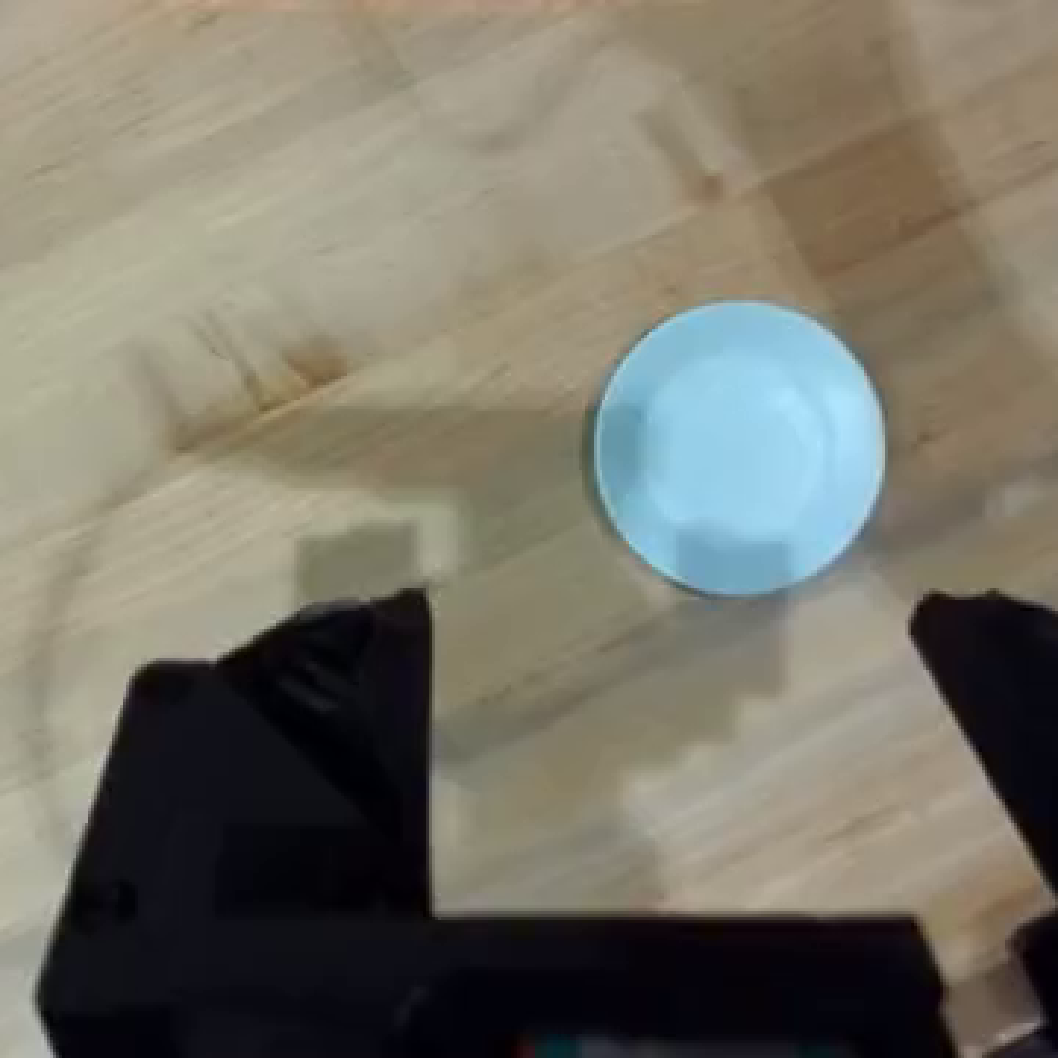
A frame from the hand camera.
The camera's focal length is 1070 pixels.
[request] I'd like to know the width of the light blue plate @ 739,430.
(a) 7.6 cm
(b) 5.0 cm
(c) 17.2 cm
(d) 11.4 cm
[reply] d
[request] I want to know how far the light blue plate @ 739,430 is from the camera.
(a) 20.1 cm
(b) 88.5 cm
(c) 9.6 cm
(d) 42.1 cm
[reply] d
